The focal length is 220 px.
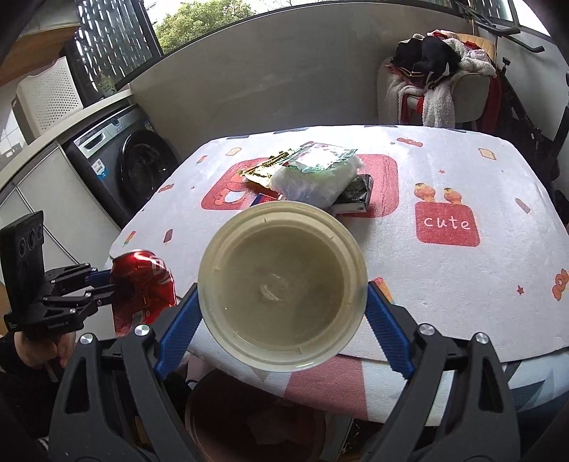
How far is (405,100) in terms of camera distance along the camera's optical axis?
2.605 ft

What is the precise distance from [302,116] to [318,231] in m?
1.213

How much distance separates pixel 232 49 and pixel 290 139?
785 mm

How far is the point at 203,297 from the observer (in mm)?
102

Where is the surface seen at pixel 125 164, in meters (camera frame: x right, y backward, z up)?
(-0.698, -0.746, 0.276)

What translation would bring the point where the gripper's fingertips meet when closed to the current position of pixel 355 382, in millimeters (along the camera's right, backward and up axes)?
(62, -23, -102)

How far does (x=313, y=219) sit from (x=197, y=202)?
0.393 meters

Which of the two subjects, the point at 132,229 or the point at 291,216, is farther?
the point at 132,229

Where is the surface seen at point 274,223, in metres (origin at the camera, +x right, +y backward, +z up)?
(-0.005, -0.112, 0.002)

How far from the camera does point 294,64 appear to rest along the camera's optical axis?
914 millimetres

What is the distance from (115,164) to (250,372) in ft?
3.162

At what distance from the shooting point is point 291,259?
115 mm

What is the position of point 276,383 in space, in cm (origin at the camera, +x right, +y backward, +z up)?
(-0.8, -17.6, -15.3)

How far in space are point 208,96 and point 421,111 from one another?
3.503 ft

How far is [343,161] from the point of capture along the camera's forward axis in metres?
0.246

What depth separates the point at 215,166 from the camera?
0.548 m

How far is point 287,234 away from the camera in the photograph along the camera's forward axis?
0.113m

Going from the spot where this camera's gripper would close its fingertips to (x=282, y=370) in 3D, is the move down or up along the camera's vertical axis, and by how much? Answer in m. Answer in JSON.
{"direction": "down", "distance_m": 0.037}

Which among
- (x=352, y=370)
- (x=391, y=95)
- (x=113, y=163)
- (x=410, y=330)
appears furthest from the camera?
(x=391, y=95)

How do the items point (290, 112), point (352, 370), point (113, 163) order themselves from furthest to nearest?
point (290, 112)
point (113, 163)
point (352, 370)

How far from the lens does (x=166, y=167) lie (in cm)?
107.2

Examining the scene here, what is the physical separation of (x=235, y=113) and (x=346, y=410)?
128.4cm

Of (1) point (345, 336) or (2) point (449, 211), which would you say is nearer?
(1) point (345, 336)

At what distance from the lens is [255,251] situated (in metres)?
0.114

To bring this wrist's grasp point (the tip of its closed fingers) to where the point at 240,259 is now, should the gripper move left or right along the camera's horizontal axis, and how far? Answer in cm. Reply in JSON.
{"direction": "left", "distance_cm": 2.4}

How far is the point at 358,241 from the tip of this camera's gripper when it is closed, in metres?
0.158

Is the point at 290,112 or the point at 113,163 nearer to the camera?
the point at 113,163
